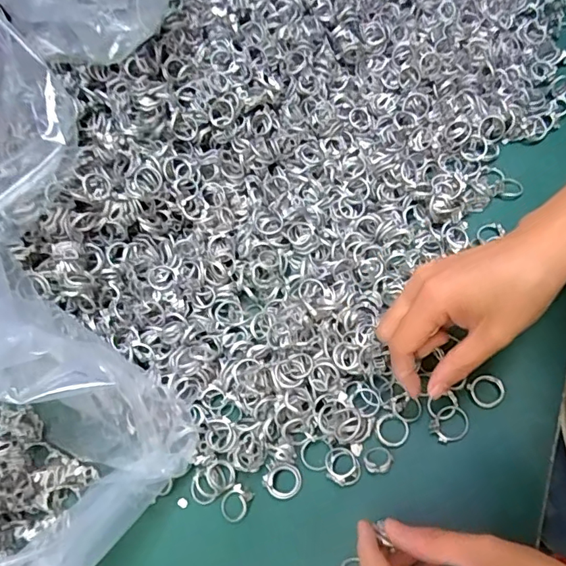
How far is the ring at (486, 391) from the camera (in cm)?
34.6
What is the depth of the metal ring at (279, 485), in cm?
33.7
